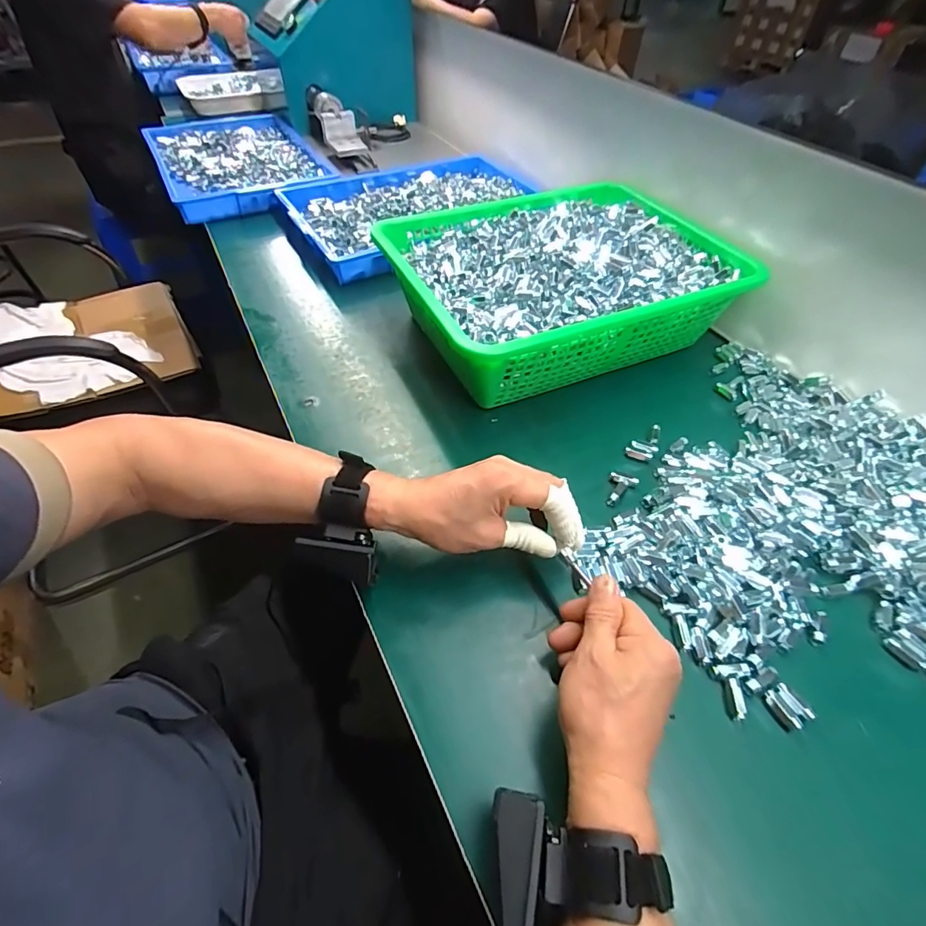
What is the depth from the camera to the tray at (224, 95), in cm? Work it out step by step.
Edge pixels: (183, 97), (284, 88)
True size across the line of sight ≈ 27.4 cm
Size in pixels = √((284 − 183)² + (97 − 88)²) = 101 px
Focal length ≈ 490 px
Depth = focal length × true size ÷ size in pixels = 490 × 27.4 ÷ 101 = 132.9 cm
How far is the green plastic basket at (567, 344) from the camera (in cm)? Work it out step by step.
Edge pixels: (444, 360), (761, 262)
True size across the line of sight ≈ 42.3 cm
Size in pixels = √((761 − 444)² + (360 − 262)²) = 332 px
Depth = focal length × true size ÷ size in pixels = 490 × 42.3 ÷ 332 = 62.4 cm
